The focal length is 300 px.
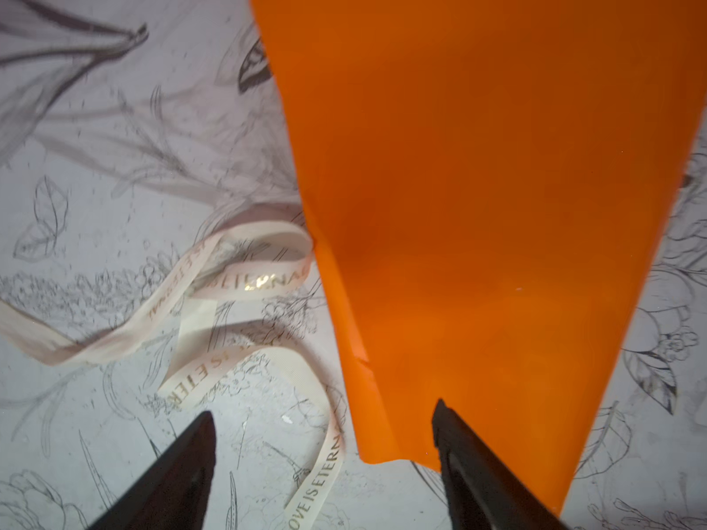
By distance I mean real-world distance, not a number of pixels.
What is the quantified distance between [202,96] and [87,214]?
0.123 meters

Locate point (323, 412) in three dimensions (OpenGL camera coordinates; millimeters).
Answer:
(-24, -104, -226)

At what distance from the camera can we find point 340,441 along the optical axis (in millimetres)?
228

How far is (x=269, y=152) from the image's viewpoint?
20.6 centimetres

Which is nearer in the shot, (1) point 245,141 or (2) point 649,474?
(1) point 245,141

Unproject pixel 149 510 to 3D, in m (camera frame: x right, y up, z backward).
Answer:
(-0.042, -0.047, -0.058)

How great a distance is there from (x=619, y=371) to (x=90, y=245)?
0.392 metres

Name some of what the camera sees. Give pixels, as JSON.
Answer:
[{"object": "cream lettered ribbon", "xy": [230, 284]}]

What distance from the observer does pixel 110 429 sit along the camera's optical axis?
22.6 cm

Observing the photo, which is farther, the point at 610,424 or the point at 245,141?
the point at 610,424

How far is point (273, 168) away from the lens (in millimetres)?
207

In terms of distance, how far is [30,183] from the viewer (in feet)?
0.675

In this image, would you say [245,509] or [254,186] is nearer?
[254,186]

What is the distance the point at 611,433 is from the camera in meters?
0.228

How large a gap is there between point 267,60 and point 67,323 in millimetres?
244

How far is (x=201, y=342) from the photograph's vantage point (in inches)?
8.64

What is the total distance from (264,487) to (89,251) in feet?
0.720

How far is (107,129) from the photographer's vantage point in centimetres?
20.3
